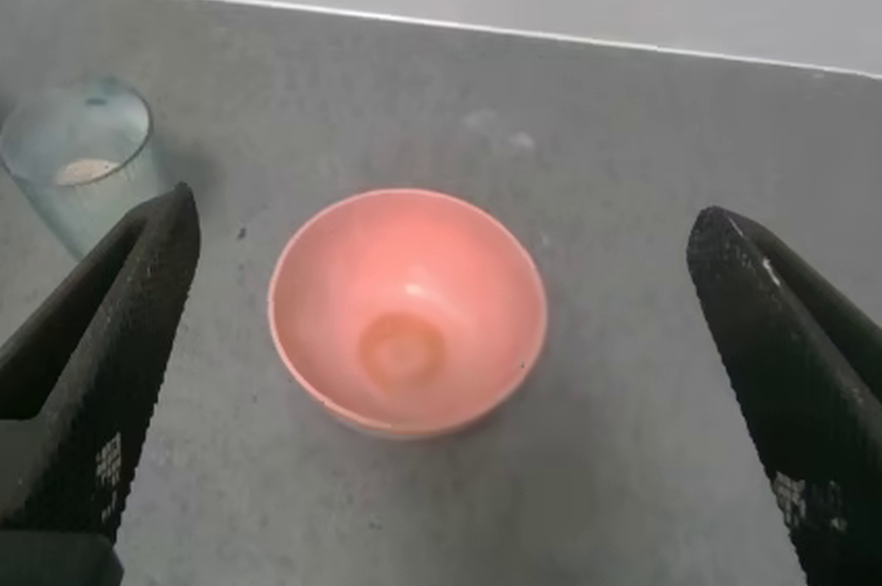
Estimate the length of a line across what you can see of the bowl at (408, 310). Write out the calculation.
Physical span ≈ 14.8 cm
Opposite edges: (269, 312), (546, 312)
Span in pixels = 546 - 269 = 277 px
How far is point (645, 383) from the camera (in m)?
0.414
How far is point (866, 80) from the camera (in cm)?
58.2
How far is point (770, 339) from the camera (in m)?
0.095
